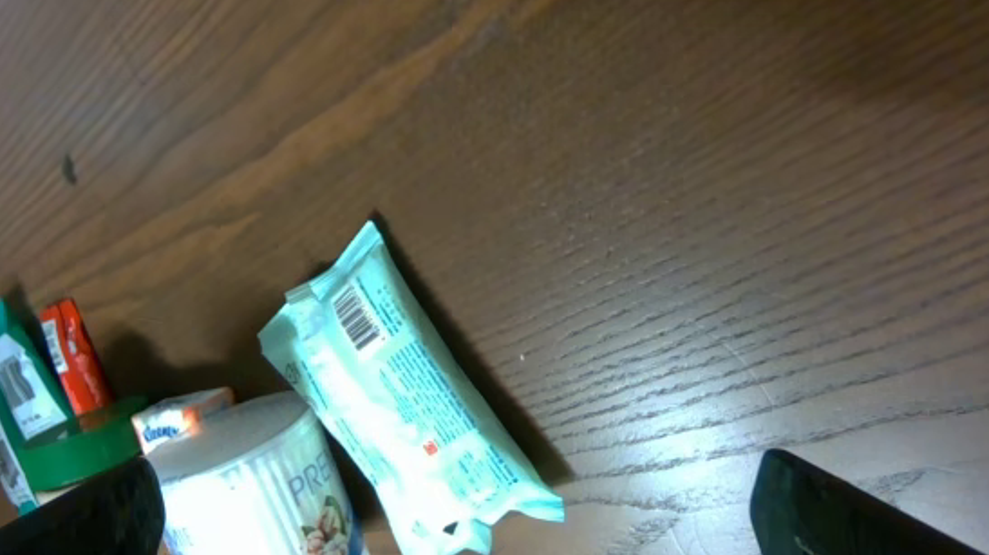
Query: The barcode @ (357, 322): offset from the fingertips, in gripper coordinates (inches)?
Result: 1.4 to the left, then 1.4 down, then 5.3 forward
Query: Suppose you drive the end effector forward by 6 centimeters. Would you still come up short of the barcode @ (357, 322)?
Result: Yes
